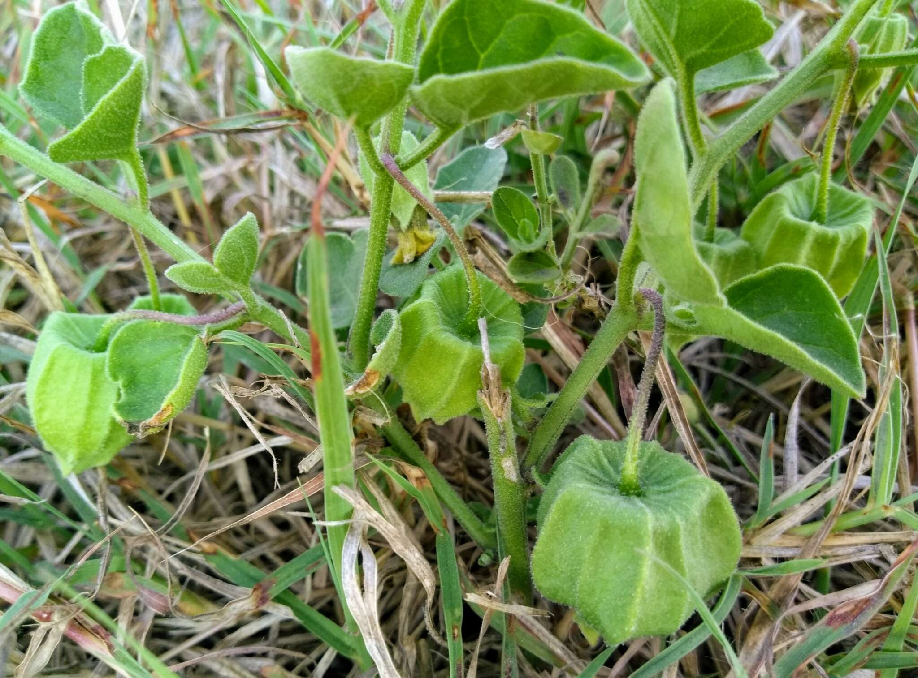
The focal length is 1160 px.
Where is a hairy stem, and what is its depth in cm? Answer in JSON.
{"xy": [643, 397], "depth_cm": 15.6}
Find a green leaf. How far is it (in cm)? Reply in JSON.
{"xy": [667, 202], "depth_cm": 12.8}
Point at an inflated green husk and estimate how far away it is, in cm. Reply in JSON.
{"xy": [631, 538], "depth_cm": 14.7}
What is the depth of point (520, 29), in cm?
13.1
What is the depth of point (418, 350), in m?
0.163
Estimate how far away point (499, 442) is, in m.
0.164
